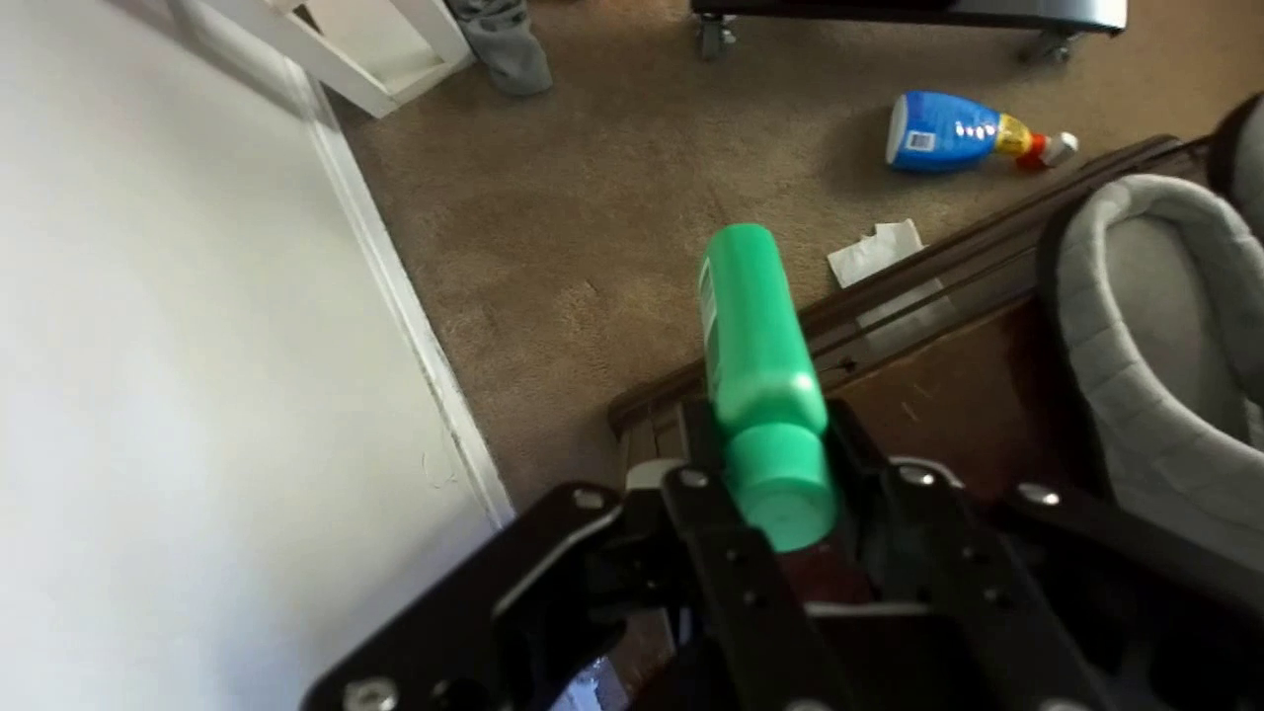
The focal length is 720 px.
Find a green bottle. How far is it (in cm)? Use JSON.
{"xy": [761, 373], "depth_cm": 15.6}
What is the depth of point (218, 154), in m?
0.76
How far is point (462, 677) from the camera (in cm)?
8.4
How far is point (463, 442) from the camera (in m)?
1.09
